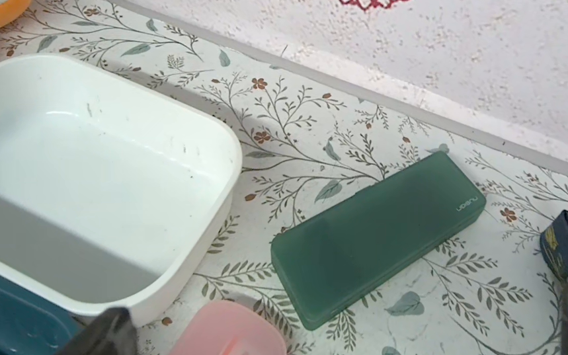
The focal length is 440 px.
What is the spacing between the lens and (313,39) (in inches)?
21.47

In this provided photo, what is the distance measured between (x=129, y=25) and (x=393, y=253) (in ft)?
1.363

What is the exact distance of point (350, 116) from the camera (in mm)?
498

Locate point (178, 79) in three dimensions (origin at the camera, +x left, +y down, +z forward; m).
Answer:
(0.118, -0.107, 0.518)

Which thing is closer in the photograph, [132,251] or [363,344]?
[363,344]

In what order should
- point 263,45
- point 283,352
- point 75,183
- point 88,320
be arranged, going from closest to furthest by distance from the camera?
point 88,320
point 283,352
point 75,183
point 263,45

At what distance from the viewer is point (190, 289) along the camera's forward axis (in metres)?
0.390

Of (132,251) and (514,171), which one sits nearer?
(132,251)

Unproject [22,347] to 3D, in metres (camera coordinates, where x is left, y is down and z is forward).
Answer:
(0.170, 0.099, 0.353)

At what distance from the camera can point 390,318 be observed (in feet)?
1.246

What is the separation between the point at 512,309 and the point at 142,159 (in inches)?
14.02

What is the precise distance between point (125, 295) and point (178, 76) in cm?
23.3

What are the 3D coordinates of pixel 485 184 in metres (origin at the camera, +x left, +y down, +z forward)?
(-0.214, 0.006, 0.452)

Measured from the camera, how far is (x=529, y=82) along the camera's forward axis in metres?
0.458

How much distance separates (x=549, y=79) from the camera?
1.458 ft

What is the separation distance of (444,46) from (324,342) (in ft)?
1.026

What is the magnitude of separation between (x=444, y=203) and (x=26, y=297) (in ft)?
1.052

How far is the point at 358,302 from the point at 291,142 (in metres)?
0.165

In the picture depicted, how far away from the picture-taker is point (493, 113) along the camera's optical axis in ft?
1.660

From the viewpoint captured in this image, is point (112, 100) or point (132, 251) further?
point (112, 100)

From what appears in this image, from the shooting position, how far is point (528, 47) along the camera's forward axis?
0.430 m

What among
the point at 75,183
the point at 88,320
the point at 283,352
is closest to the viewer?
the point at 88,320

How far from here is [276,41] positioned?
570 mm
